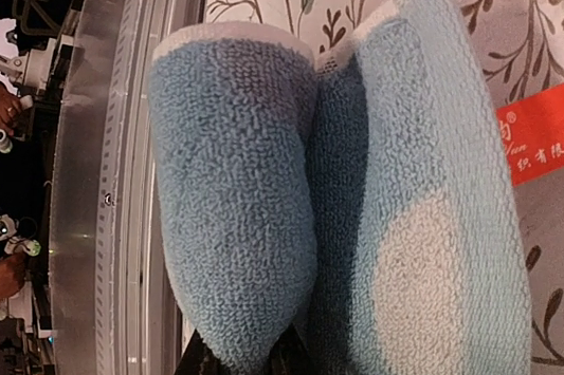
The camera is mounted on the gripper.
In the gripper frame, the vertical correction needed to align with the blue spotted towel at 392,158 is 5 cm up.
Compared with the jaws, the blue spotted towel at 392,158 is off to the right.
